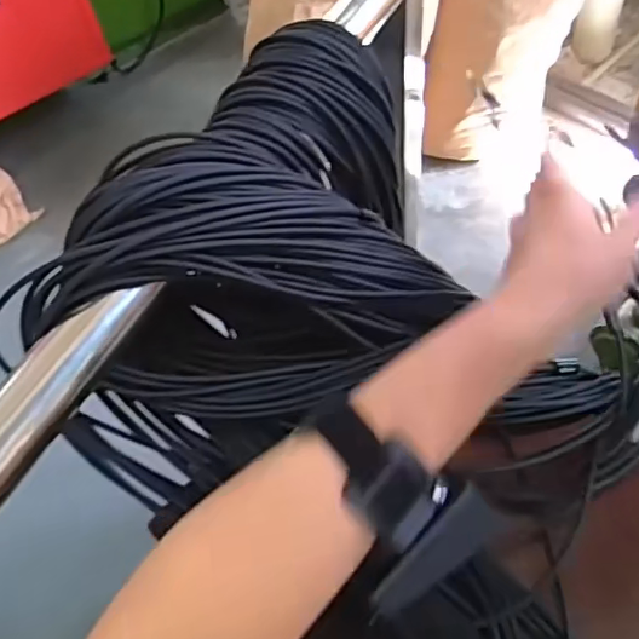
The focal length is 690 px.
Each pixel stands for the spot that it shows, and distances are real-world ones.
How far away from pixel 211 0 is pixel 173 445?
6.877ft

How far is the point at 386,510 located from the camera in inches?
11.94

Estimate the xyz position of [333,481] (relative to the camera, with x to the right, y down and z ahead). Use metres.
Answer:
(0.007, 0.066, 0.300)

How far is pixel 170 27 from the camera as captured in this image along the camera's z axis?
215.2 centimetres

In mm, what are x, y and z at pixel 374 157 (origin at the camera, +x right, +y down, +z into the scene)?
(41, -118, 487)

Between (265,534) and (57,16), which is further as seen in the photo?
(57,16)

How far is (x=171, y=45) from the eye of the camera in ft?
7.127

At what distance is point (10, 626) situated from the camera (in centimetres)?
46.4

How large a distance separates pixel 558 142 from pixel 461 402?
159.3cm

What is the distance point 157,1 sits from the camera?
2084 millimetres

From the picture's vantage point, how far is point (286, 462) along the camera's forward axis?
305 millimetres

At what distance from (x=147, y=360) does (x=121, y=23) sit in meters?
1.879

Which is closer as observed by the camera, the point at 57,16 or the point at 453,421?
the point at 453,421

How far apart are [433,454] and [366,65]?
0.947ft

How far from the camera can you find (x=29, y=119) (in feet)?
6.470

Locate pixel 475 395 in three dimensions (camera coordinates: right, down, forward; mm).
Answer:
(72, 33, 316)

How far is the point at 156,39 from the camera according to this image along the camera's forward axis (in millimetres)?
2150

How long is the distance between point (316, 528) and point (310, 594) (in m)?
0.025

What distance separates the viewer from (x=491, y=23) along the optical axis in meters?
1.362

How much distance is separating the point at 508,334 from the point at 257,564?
0.471 feet
